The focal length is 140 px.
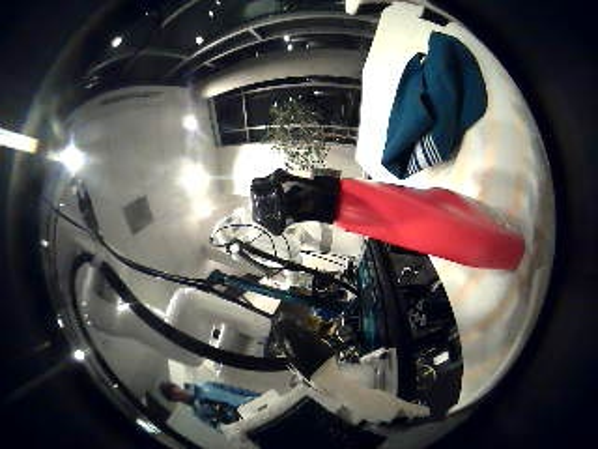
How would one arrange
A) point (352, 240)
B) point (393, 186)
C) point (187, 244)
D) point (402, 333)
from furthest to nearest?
point (187, 244)
point (352, 240)
point (402, 333)
point (393, 186)

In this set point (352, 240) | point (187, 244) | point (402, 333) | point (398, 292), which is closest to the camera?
point (402, 333)

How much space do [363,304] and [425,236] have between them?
439 millimetres

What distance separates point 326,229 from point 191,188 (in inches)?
133.53

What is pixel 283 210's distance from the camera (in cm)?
7.3

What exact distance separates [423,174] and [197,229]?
12.699 feet

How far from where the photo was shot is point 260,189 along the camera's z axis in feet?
0.232

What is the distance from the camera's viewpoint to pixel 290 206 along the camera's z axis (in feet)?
0.253

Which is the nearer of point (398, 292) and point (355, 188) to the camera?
point (355, 188)

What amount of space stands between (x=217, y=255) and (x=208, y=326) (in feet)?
11.867

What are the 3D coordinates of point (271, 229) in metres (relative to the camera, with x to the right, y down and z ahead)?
(-0.015, 0.004, 0.080)

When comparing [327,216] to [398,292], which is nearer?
[327,216]

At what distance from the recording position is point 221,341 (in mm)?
202

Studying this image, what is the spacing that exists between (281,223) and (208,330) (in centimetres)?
31.5

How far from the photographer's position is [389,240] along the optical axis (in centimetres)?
6.9

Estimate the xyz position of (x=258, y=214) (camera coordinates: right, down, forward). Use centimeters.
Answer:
(-2.2, -0.4, 7.7)

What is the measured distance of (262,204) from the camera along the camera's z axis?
7.2cm

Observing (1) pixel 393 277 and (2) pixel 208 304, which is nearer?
(2) pixel 208 304

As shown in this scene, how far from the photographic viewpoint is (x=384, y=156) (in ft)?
0.767

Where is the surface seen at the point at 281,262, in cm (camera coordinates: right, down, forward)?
(-5.7, 13.8, 46.5)

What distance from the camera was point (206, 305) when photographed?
0.764 ft

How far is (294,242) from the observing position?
1.764 feet

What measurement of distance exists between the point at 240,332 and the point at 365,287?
0.379 m
